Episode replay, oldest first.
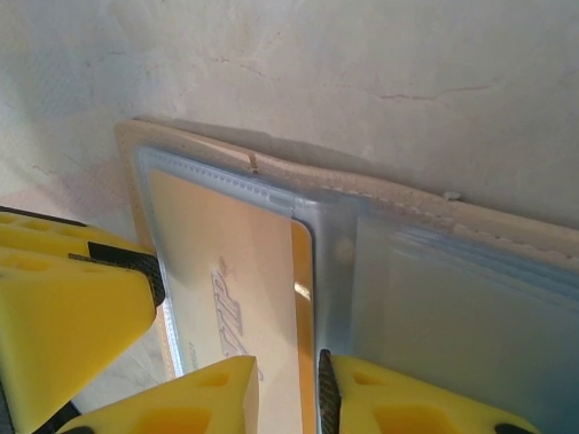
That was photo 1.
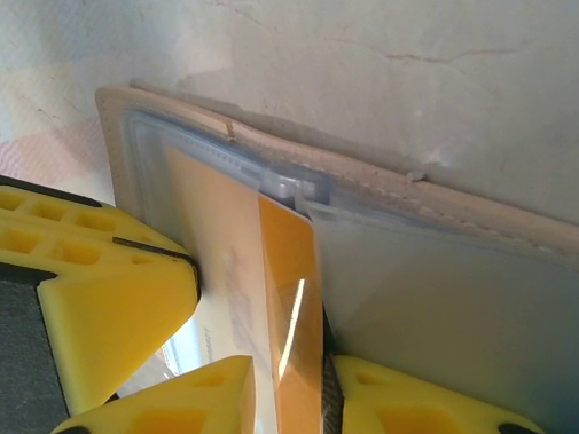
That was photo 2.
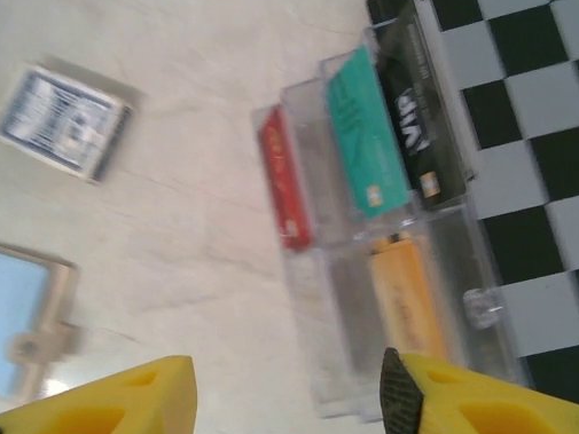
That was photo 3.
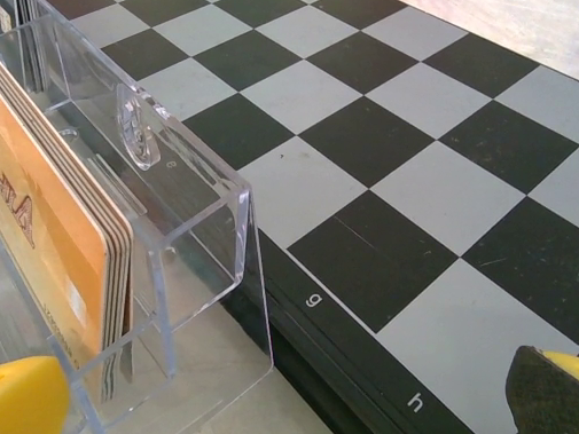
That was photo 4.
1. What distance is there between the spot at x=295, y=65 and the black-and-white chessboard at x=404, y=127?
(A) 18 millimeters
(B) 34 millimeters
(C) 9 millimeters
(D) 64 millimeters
D
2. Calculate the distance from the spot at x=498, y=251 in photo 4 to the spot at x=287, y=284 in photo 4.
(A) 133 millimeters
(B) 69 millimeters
B
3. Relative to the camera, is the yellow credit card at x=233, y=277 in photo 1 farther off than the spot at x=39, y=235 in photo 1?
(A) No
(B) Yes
A
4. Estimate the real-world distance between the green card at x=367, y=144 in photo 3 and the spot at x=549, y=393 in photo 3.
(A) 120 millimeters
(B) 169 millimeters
B
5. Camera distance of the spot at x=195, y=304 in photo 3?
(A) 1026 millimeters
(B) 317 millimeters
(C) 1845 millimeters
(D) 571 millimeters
B
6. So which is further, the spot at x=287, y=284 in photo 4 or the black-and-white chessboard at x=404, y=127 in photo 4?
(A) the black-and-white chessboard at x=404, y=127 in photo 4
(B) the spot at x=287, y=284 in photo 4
A
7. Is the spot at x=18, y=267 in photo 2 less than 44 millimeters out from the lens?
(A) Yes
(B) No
B
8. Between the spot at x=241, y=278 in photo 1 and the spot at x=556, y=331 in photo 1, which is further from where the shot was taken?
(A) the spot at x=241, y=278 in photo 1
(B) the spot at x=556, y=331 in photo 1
A
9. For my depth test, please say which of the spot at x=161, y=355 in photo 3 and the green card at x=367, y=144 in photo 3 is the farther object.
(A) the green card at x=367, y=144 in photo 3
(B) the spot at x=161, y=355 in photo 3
B
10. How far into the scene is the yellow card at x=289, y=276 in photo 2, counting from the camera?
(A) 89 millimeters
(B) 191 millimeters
A
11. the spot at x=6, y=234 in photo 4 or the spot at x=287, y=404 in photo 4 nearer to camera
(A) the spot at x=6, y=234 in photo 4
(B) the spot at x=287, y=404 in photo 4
A
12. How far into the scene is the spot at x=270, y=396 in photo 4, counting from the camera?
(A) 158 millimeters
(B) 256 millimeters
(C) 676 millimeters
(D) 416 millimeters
A
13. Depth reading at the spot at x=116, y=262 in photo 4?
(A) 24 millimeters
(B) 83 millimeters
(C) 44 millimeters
B
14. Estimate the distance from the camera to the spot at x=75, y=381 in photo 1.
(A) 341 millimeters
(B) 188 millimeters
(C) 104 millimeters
C
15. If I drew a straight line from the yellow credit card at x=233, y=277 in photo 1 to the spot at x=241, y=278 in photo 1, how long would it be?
3 millimeters
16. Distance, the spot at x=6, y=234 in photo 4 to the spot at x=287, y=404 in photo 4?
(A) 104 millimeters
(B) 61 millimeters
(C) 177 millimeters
A
